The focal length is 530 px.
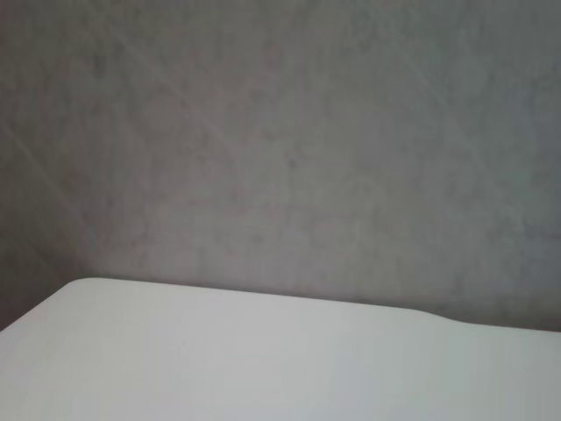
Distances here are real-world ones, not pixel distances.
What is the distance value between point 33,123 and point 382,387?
1.600 feet

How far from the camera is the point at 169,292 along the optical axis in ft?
2.097

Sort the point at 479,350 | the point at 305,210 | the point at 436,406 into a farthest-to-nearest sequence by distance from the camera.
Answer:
the point at 305,210, the point at 479,350, the point at 436,406

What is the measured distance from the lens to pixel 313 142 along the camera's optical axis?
24.11 inches

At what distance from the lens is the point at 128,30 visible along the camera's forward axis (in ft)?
1.975

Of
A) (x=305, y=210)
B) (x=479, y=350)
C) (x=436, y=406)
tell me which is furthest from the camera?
(x=305, y=210)

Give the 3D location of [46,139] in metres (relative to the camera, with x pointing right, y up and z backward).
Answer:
(-0.271, 0.088, -0.638)

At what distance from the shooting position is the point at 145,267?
66.6 centimetres

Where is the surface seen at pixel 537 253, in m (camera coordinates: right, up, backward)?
(0.299, -0.047, -0.612)

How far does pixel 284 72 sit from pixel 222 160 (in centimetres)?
12.3

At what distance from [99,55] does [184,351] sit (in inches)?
13.67

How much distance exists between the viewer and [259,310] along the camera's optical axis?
1.967 feet

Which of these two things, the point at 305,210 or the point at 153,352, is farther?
the point at 305,210

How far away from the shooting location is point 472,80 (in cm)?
58.2

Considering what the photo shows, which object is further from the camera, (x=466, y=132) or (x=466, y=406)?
(x=466, y=132)

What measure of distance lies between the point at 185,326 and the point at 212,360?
0.076 m

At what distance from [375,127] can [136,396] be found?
1.225ft

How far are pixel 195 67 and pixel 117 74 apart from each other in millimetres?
89

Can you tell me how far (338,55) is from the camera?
58.9cm

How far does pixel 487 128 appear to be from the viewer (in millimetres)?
591

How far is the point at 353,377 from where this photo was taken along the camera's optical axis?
1.525ft

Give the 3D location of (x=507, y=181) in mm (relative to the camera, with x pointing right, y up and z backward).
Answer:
(260, 34, -600)

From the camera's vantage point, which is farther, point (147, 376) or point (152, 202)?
point (152, 202)
